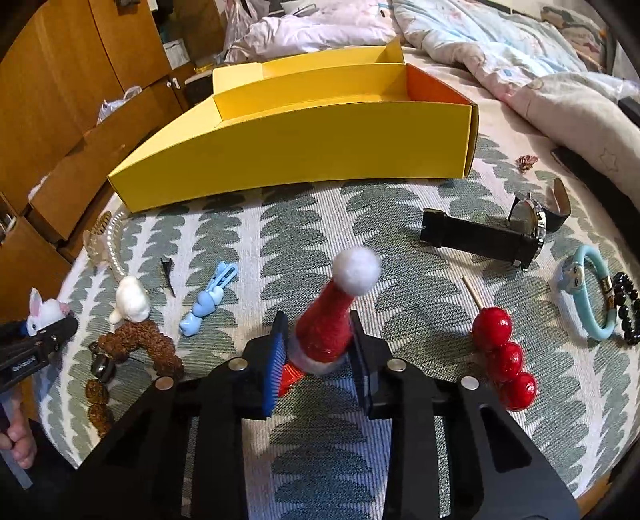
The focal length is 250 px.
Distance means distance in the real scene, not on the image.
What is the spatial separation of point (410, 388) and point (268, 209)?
0.524 ft

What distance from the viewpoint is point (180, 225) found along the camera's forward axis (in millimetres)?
207

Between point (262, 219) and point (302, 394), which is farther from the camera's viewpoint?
point (262, 219)

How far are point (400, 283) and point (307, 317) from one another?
5.7 cm

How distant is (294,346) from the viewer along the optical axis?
0.103m

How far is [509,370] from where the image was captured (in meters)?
0.073

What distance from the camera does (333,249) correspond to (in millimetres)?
146

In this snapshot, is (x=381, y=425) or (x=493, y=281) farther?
(x=493, y=281)

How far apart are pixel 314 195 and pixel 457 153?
0.340 ft

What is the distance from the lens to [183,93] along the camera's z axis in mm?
1221

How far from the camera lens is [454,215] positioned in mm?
137

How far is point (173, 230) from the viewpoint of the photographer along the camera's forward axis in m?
0.205

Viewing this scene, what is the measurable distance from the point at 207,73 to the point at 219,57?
0.198 meters

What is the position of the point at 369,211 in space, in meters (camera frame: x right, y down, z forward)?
(0.033, -0.029, 0.151)

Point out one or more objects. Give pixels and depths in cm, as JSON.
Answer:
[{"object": "yellow cardboard box", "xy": [296, 156], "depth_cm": 15.4}, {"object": "red felt Santa-hat clip", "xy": [332, 320], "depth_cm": 8.7}]

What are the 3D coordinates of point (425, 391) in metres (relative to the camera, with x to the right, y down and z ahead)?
(0.033, 0.041, 0.062)

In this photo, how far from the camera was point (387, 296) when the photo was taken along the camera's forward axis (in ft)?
0.408

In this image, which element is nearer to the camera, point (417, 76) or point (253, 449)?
point (253, 449)
